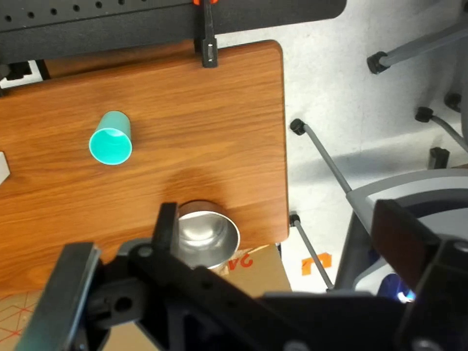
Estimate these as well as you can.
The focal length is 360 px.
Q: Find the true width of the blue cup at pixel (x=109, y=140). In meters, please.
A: Just about 0.047 meters.
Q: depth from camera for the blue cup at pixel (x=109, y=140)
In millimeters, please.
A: Approximately 422 millimeters.
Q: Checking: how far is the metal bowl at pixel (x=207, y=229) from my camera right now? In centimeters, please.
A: 58.8 centimeters, roughly.
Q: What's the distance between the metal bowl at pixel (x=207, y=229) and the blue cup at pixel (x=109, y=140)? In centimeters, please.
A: 23.8 centimeters or so.
